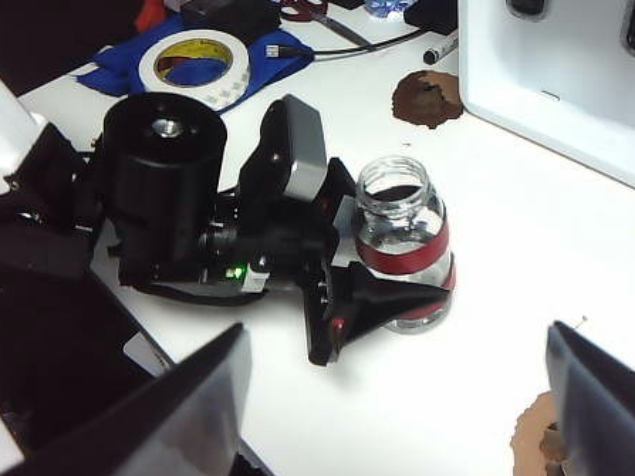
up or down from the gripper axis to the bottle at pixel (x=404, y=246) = down
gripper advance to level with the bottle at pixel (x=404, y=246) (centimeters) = 26
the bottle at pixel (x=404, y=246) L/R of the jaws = right
